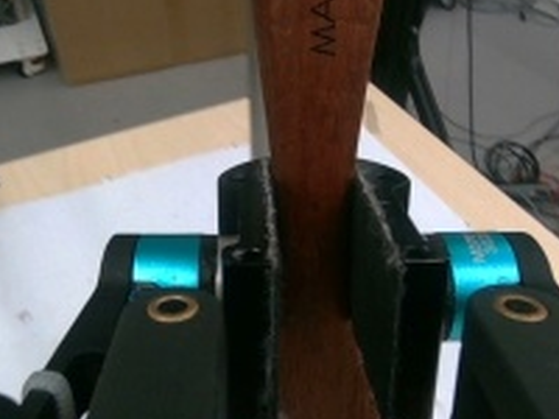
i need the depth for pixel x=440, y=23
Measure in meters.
2.308 m

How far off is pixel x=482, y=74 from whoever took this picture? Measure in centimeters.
203.1 cm

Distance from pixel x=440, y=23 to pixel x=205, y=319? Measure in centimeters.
243.3 cm

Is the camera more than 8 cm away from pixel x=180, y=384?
Nope

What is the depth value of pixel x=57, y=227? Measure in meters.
0.519 m

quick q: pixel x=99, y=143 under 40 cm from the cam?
Nope

